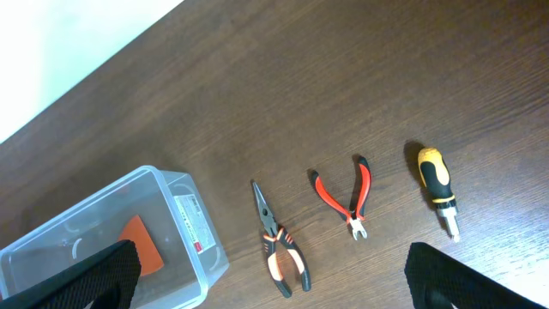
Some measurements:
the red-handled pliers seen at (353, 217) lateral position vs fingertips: 10.8cm right
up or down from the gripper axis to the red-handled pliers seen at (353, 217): down
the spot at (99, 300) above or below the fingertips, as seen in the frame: below
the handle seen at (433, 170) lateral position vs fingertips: 19.2cm right
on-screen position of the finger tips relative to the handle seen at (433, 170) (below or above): below
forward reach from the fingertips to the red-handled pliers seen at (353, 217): 23.3cm
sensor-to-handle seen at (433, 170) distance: 33.1cm
